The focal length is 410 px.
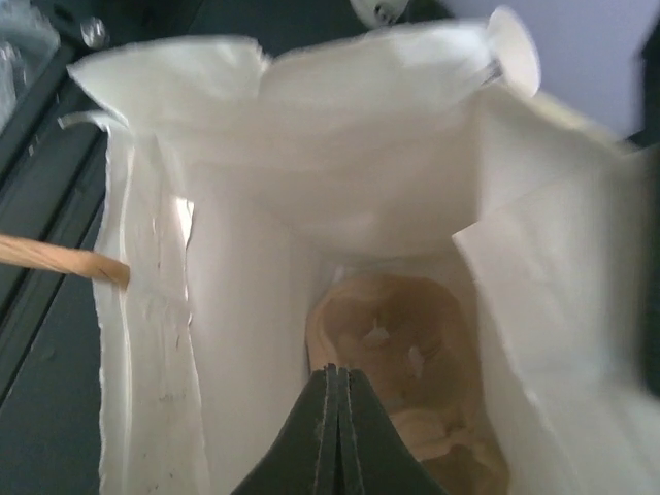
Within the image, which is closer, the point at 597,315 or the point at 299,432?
the point at 299,432

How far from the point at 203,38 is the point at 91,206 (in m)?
0.15

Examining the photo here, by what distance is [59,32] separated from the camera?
0.24 m

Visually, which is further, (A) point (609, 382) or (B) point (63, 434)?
(B) point (63, 434)

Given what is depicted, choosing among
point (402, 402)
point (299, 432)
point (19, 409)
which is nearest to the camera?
point (299, 432)

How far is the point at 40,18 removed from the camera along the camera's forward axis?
233 millimetres

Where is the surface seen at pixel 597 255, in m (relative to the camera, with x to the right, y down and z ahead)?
(0.064, 0.002, 0.094)

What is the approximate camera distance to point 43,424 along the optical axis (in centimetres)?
20.7

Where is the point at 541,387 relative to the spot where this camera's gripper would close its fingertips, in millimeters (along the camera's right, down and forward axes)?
(55, 4, 11)

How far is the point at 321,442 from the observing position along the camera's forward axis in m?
0.06

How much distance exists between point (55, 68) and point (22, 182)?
72 millimetres

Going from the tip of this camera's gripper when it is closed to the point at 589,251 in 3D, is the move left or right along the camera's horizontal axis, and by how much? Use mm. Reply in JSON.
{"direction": "right", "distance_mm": 60}

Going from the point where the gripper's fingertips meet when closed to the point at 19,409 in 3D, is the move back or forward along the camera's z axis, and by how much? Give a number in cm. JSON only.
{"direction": "forward", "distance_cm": 10.6}

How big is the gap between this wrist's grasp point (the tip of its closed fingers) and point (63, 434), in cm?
19.4

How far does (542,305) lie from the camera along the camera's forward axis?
4.15 inches

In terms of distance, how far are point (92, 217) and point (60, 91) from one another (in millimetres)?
77

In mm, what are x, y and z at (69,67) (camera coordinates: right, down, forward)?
(-152, -108, 237)

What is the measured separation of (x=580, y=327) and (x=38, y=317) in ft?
0.80

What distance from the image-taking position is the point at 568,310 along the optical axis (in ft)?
0.33

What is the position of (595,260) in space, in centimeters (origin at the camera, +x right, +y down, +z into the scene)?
(6.4, 0.3, 9.5)

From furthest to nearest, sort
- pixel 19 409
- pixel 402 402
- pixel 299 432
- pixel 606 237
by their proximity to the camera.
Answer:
pixel 402 402, pixel 19 409, pixel 606 237, pixel 299 432

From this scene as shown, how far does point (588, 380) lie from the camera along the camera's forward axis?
3.86 inches

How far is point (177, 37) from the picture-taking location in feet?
0.92

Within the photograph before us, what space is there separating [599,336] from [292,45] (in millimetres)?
336

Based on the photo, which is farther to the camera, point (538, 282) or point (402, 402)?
point (402, 402)

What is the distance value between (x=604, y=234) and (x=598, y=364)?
0.03 m

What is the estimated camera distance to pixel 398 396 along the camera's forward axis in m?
0.25
